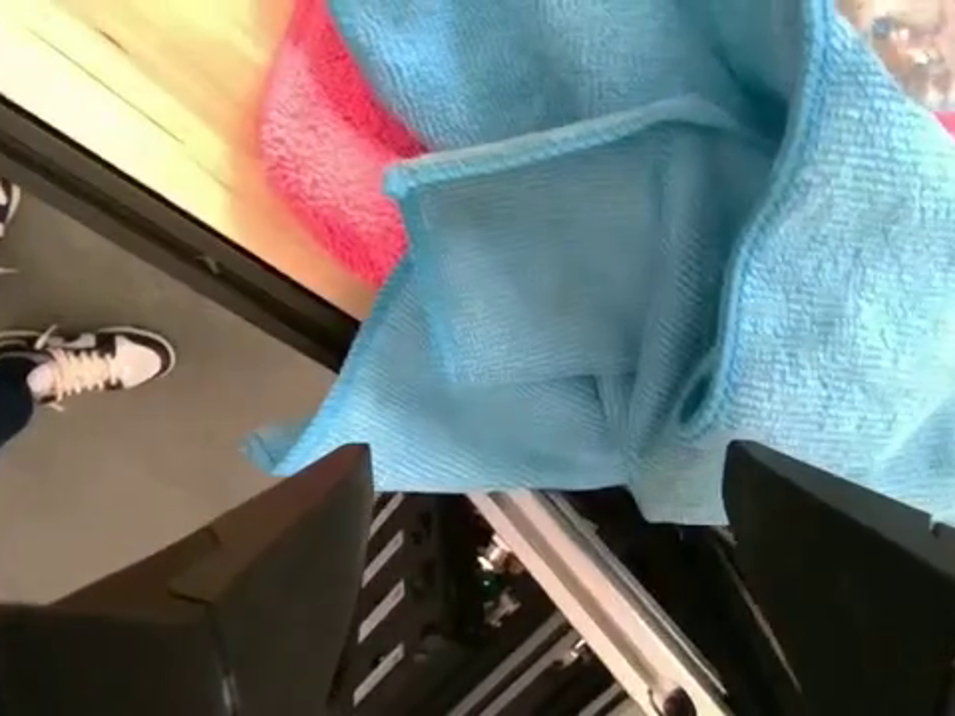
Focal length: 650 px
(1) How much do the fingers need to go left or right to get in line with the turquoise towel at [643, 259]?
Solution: 1.2 inches to the right
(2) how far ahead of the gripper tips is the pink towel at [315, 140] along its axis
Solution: 4.4 inches
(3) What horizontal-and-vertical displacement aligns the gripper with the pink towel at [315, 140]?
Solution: 2.6 inches to the left, then 1.9 inches up
